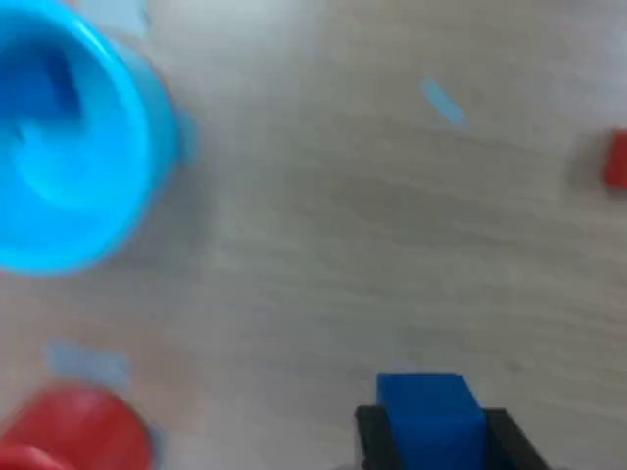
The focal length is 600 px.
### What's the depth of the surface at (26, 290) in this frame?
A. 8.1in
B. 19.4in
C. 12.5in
C

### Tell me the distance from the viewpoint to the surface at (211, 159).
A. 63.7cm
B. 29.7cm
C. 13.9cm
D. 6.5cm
B

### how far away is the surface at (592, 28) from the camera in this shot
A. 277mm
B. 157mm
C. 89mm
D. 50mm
A

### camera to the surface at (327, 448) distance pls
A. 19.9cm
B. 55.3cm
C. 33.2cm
C

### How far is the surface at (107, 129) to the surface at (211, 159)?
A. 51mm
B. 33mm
A

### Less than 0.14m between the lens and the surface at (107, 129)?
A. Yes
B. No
B

